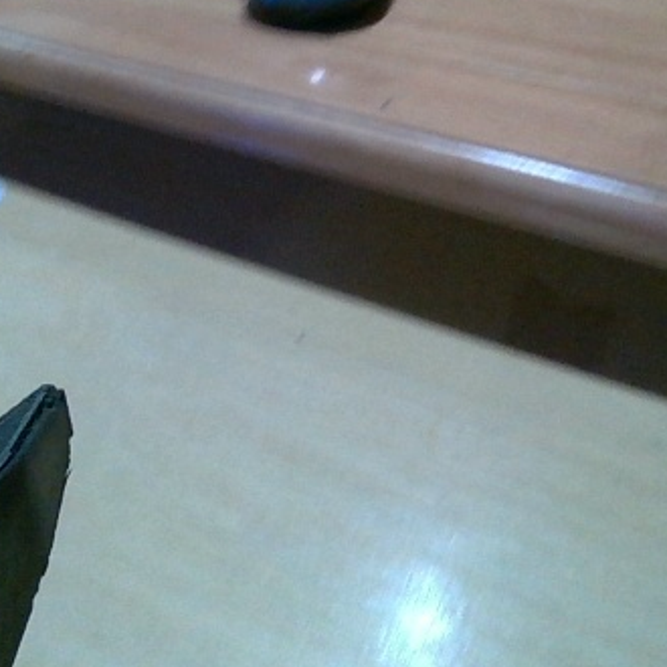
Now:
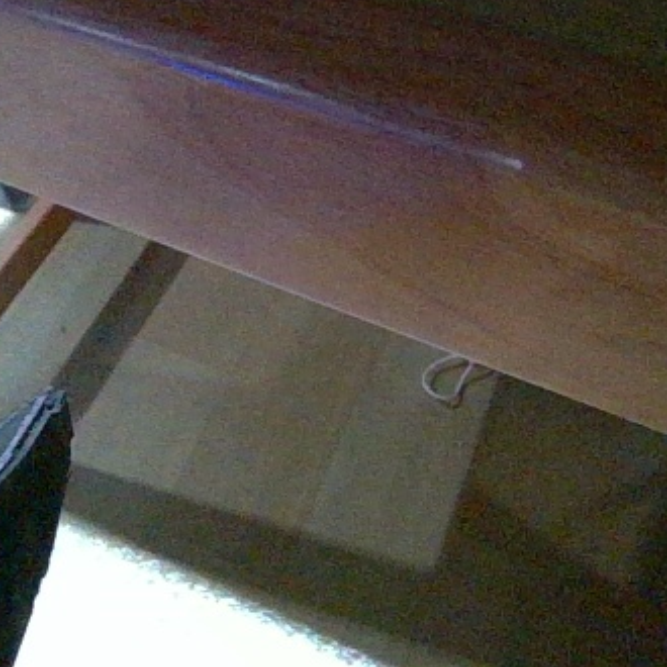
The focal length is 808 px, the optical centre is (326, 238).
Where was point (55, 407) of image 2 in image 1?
on the gripper
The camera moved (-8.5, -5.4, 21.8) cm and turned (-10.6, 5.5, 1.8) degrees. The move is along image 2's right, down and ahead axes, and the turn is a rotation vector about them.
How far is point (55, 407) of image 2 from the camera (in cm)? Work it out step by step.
In image 1: it moves with the camera, so can't triangulate
Estimated depth ≈ 9.4 cm
